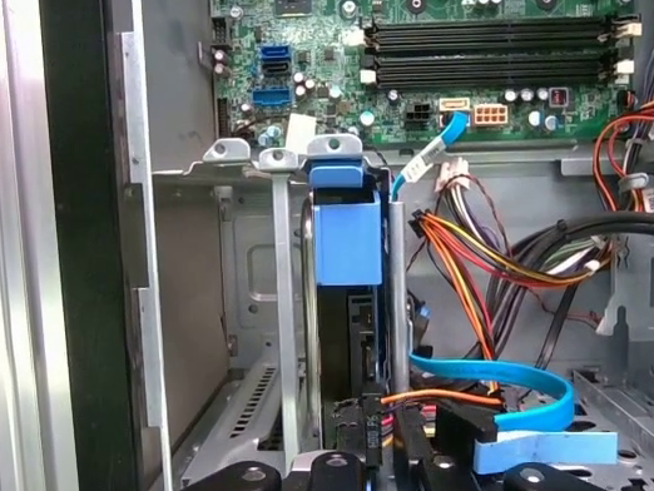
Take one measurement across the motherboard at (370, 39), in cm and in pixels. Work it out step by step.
Physical size ~ 23.9 cm
Edge pixels: (212, 39), (632, 39)
Size in the image = 632 - 212 = 420 px
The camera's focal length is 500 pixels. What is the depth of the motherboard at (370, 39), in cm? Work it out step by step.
Depth = focal length * physical size / size in the image = 500 * 23.9 / 420 = 28.5 cm
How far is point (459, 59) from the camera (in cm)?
28.7
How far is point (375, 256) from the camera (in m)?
0.160
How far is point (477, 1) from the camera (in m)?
0.283
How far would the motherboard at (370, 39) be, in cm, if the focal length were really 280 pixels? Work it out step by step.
Depth = focal length * physical size / size in the image = 280 * 23.9 / 420 = 15.9 cm
